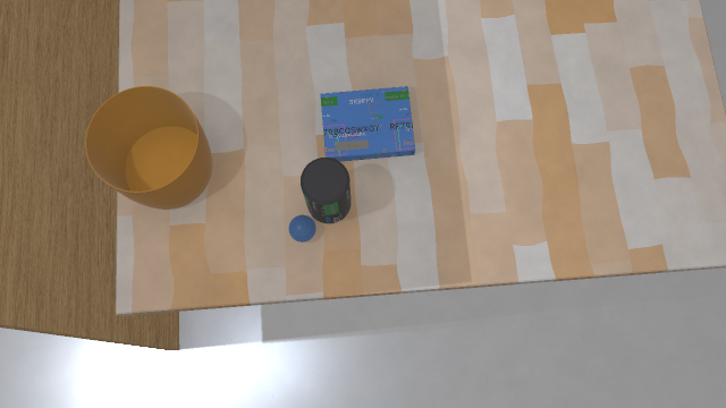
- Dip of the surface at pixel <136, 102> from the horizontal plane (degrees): 89°
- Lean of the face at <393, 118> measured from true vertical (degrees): 90°
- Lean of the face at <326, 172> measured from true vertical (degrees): 90°
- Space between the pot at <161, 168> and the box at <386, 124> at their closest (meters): 0.17 meters
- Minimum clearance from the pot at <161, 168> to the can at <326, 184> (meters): 0.14 meters
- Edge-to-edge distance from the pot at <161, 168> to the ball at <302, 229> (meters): 0.14 meters
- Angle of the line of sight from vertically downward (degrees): 14°
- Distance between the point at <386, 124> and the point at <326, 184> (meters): 0.18 meters
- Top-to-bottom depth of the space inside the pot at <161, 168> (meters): 0.13 meters
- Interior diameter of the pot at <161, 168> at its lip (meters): 0.15 meters
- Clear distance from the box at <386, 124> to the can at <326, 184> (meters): 0.03 meters
